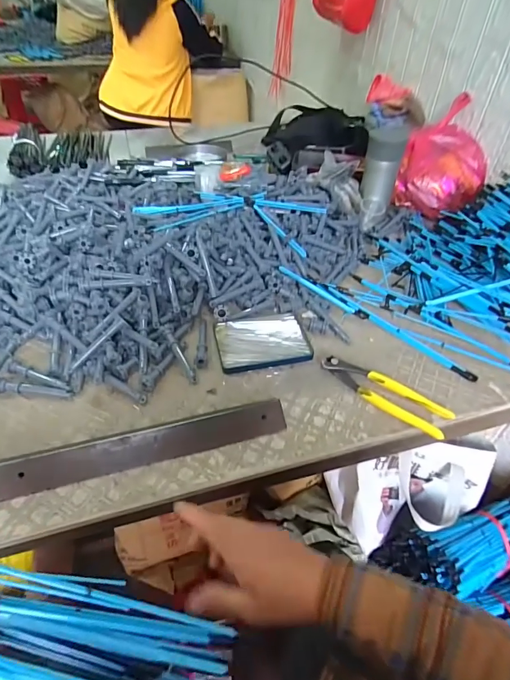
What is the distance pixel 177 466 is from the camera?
16.58 inches

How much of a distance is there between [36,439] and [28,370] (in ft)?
0.347

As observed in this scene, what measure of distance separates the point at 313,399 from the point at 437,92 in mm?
821

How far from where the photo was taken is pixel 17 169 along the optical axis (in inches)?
36.40

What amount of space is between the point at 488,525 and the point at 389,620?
0.548 metres

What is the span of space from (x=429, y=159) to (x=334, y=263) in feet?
1.067

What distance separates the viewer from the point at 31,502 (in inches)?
15.32

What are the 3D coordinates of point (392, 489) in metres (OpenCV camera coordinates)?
(0.283, 0.307, 0.802)

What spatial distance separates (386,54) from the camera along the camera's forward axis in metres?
1.017

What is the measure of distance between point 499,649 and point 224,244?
56.1 centimetres

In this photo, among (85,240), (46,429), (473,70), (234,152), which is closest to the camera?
(46,429)

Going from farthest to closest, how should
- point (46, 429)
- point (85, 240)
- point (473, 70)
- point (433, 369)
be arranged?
1. point (473, 70)
2. point (85, 240)
3. point (433, 369)
4. point (46, 429)

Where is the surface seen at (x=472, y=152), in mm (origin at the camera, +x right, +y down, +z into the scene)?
(444, -383, 799)

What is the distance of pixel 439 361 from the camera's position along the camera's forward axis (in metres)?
0.536

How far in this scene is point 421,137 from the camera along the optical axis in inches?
31.79

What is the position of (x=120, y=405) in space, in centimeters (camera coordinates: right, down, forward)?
(-16.5, 8.0, 47.8)

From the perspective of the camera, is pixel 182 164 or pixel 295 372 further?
pixel 182 164

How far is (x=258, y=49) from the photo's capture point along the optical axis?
6.621 feet

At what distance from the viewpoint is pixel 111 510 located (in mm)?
389

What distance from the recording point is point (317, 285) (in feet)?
2.068

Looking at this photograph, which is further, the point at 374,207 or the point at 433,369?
the point at 374,207

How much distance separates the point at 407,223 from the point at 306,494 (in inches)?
26.47
